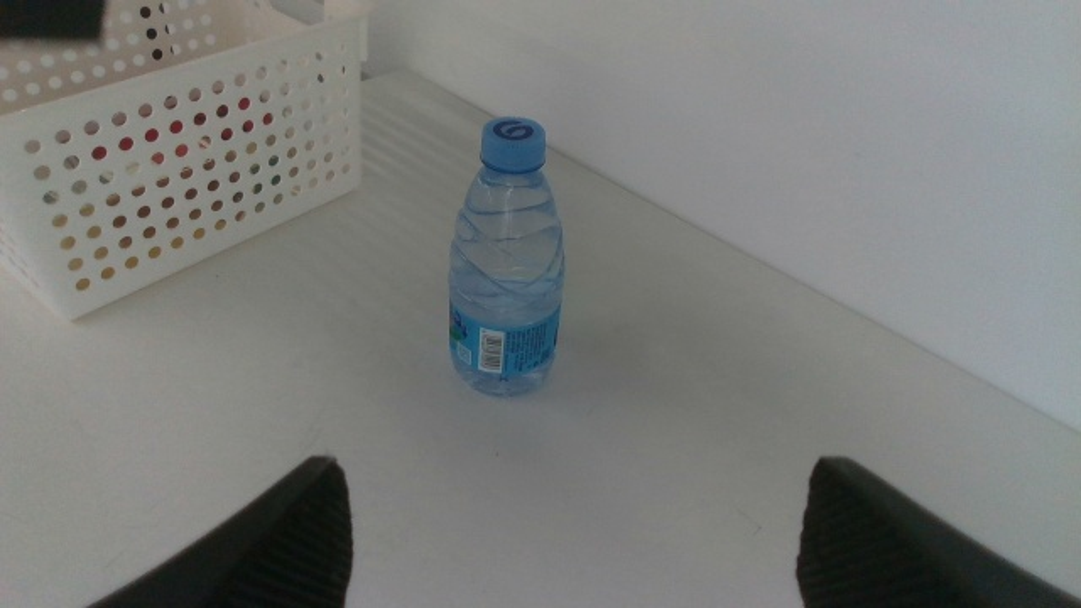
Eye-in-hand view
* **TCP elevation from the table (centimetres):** 24.5
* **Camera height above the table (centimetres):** 34.5
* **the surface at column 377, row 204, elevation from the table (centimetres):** 0.0
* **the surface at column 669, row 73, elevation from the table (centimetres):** 10.8
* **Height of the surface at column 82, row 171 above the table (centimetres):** 10.8
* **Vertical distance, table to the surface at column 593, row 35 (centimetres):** 11.2
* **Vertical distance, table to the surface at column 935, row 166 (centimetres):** 12.3
